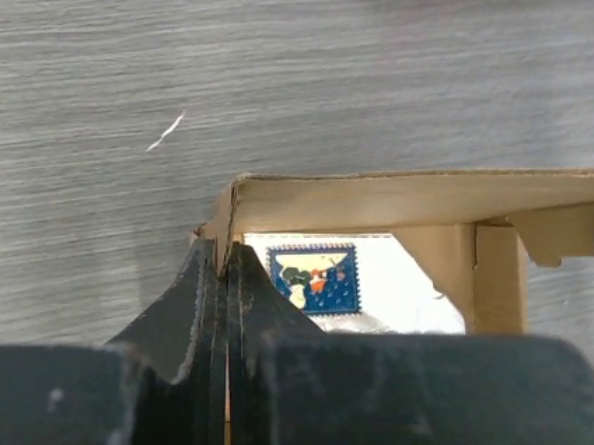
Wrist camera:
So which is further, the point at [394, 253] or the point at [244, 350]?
the point at [394, 253]
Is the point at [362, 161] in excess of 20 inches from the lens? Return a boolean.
false
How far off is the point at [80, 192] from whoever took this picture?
9.4 inches
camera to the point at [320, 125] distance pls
10.5 inches
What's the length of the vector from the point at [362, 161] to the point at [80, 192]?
5.2 inches
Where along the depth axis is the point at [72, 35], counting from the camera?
9.5 inches
